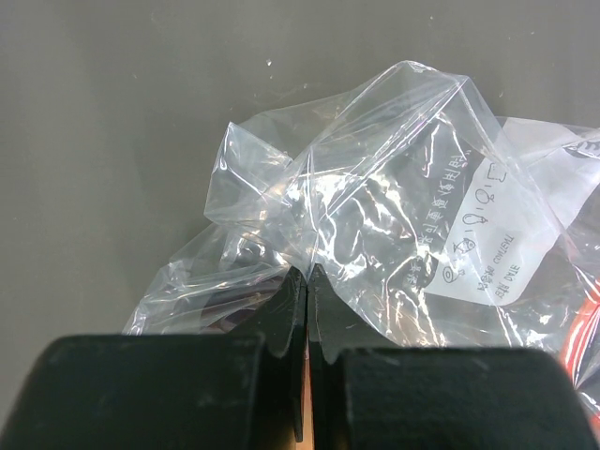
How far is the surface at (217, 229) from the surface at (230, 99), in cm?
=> around 6.3 cm
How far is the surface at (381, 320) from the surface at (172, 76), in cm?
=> around 17.0 cm
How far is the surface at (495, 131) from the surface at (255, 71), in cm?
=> around 15.2 cm
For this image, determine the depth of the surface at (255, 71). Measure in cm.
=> around 17.9 cm
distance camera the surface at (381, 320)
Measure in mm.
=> around 214 mm
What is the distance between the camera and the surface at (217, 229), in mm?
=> around 179 mm
